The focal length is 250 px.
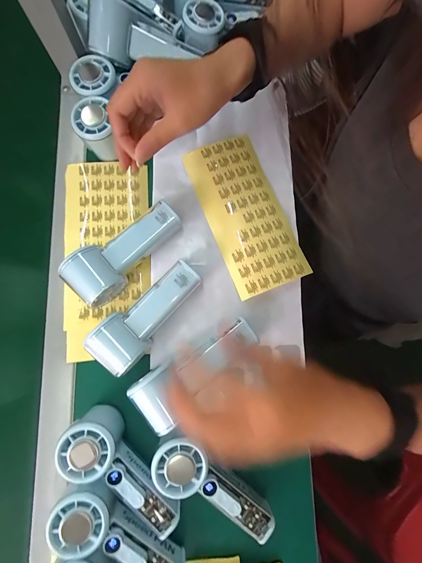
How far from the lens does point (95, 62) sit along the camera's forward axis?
12.64 inches

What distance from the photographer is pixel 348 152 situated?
1.191 ft

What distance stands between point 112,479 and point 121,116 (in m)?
0.363

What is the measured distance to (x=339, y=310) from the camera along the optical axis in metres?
0.526

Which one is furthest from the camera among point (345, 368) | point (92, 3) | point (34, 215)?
point (34, 215)

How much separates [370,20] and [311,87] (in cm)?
37.2

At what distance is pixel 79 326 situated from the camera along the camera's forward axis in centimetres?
32.7

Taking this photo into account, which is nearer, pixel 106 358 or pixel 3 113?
pixel 106 358

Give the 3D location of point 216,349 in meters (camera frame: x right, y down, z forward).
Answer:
(0.007, 0.080, 0.291)

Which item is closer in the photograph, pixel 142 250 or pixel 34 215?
pixel 142 250

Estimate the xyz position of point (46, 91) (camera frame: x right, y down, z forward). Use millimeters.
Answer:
(-464, -533, 704)

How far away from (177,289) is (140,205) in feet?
0.469

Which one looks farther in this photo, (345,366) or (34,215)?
(34,215)

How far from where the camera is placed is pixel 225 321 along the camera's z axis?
1.071 ft

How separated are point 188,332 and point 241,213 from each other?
172 mm

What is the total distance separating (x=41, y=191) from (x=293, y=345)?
1058 millimetres

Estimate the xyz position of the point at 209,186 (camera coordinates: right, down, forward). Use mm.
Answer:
(-2, -129, 343)

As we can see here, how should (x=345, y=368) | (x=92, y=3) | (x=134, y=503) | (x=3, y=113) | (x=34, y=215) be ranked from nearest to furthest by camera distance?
(x=134, y=503), (x=92, y=3), (x=345, y=368), (x=3, y=113), (x=34, y=215)

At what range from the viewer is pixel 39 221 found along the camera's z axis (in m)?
1.042

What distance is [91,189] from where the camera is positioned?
346 mm

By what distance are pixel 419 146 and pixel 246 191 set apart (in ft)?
0.614

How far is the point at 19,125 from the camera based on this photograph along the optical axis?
75.8 cm

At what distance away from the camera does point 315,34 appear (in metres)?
0.298
